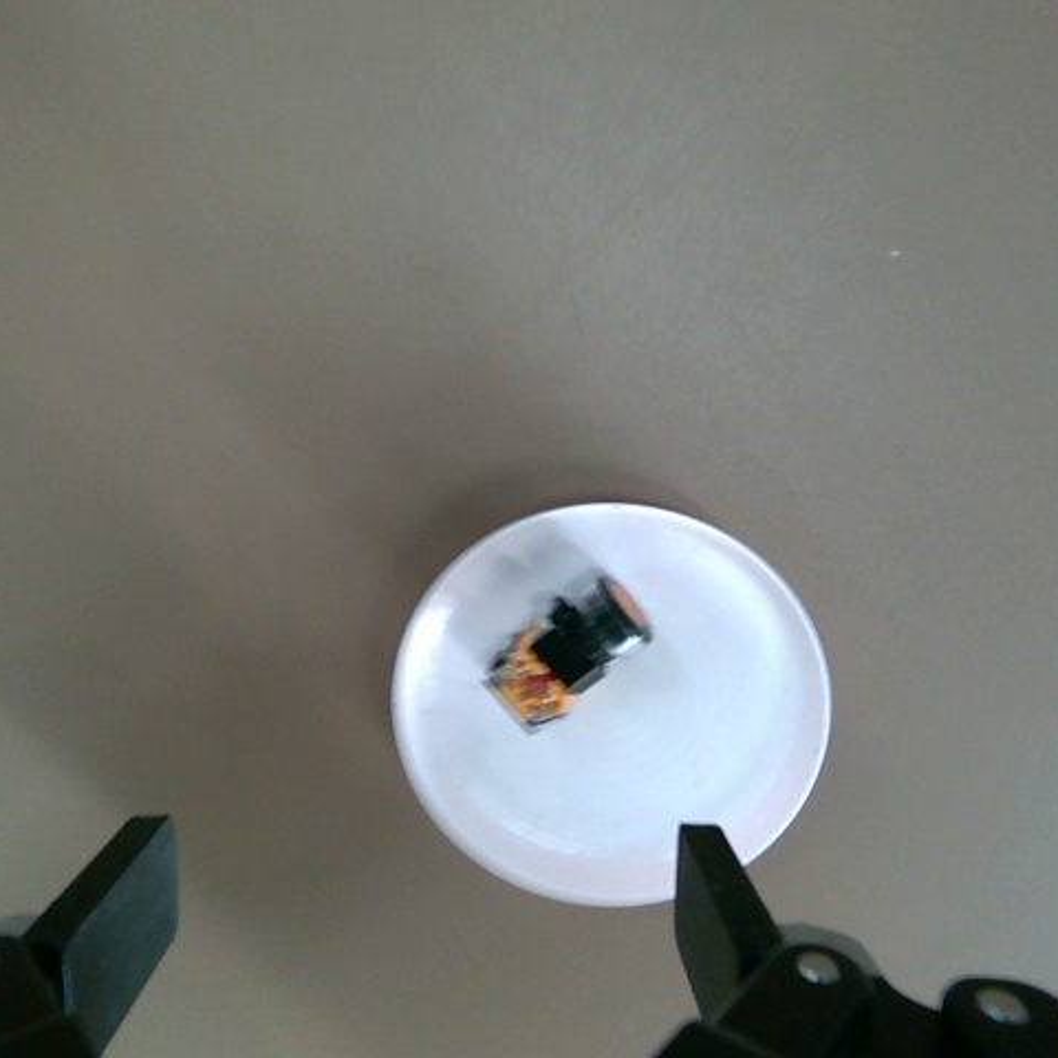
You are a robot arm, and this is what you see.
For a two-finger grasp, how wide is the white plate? 18.7 cm.
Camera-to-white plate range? 37.6 cm.
